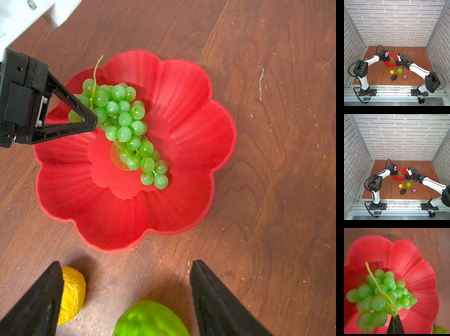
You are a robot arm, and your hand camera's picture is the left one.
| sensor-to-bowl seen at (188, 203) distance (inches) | 9 |
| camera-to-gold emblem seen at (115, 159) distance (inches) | 11 |
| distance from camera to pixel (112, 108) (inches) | 9 |
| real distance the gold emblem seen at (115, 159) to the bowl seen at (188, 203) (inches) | 5 |
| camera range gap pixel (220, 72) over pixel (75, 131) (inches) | 5 |
